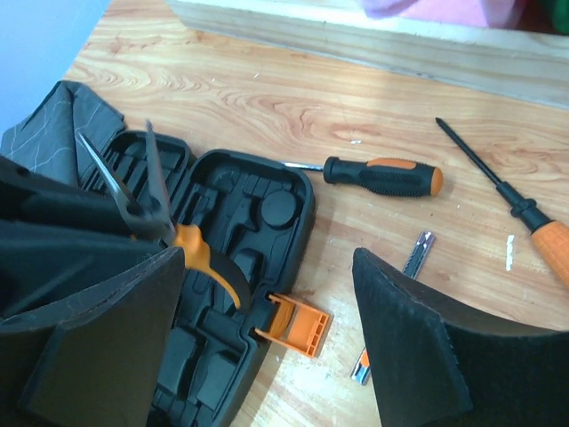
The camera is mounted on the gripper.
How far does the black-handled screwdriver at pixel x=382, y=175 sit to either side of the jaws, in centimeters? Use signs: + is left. -8.6
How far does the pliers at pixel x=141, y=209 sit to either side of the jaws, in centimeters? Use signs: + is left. 6.6
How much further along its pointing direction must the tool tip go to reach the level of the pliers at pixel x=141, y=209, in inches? 1.4
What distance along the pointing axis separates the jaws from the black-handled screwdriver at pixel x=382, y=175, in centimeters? 11.8
